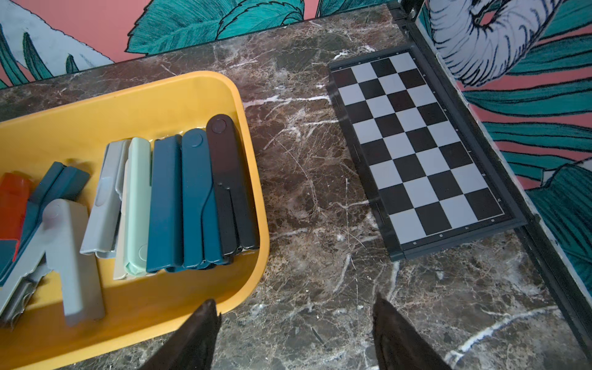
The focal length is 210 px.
| Euclidean the chequered board located at 416,151–the spot at pixel 428,228 | 8.3 centimeters |
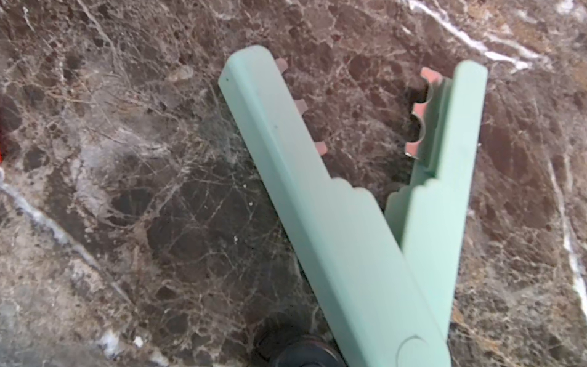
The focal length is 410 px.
| Euclidean the spot at pixel 358,84–the dark brown marble-look slab located at 93,233 | 13.7 centimeters |
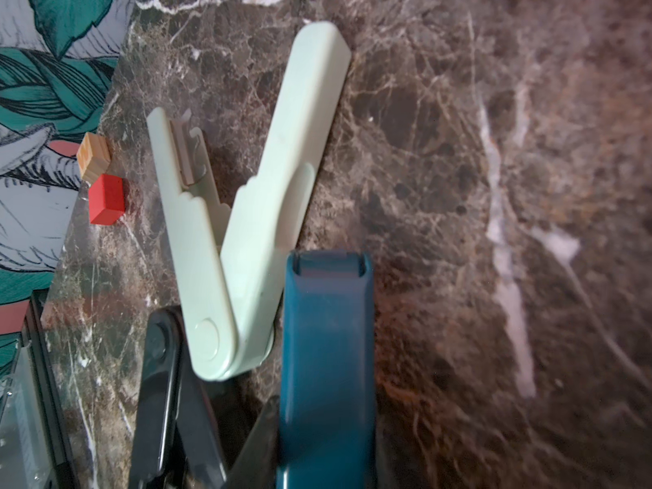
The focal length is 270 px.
| Euclidean the black pliers located at 159,381–the narrow mint pliers located at 247,237 | 8.4 centimeters |
